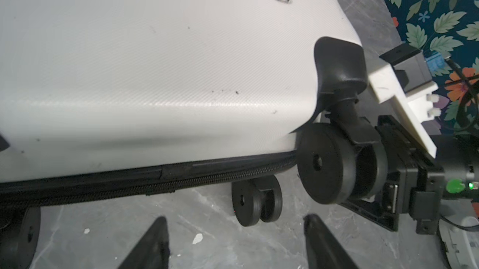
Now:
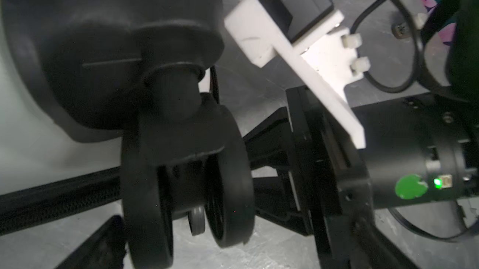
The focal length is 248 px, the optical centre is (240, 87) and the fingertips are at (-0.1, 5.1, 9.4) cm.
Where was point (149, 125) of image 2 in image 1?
[345, 124]
